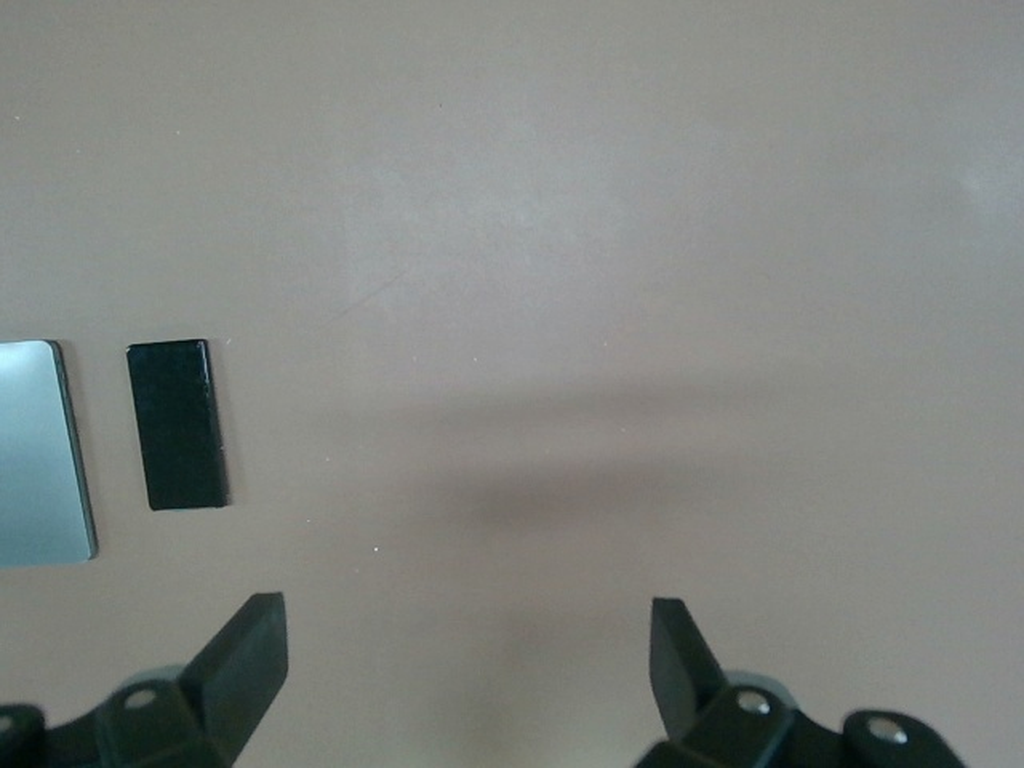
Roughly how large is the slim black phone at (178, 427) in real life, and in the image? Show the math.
Actual size ≈ 15.5 cm
Opposite edges: (166, 343), (191, 507)
Apparent size = √((191 − 166)² + (507 − 343)²) = 166 px
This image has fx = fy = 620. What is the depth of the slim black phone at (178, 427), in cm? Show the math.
Depth = focal length × actual size / apparent size = 620 × 15.5 / 166 = 57.9 cm
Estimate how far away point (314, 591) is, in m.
0.595
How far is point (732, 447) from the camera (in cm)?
56.9
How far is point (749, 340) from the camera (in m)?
0.554
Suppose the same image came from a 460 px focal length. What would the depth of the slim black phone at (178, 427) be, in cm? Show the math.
Depth = focal length × actual size / apparent size = 460 × 15.5 / 166 = 43.0 cm
